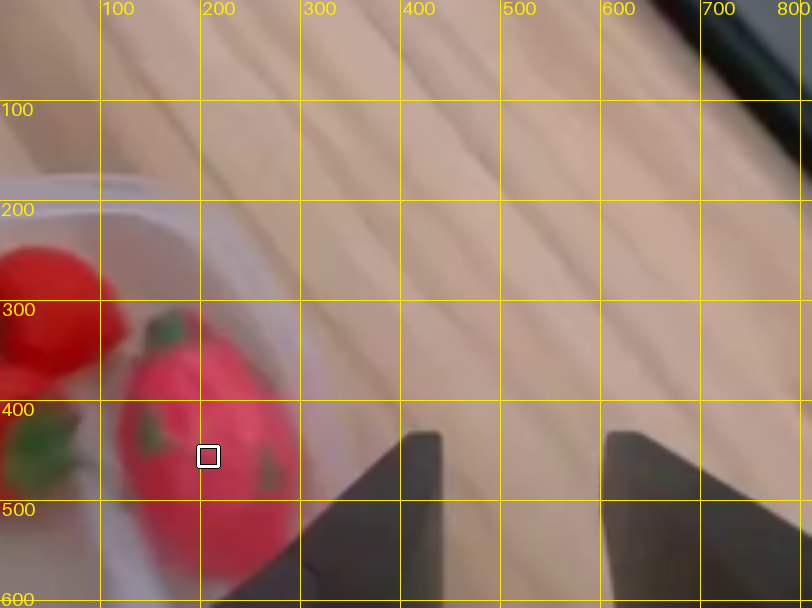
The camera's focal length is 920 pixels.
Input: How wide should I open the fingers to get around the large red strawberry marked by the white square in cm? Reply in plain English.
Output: Measured across, the large red strawberry marked by the white square comes to 4.8 centimeters.
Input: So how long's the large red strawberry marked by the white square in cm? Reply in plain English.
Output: At its longest, the large red strawberry marked by the white square measures roughly 7.2 centimeters.
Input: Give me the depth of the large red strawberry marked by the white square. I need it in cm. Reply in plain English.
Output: From the lens, the large red strawberry marked by the white square is about 24.3 centimeters away.
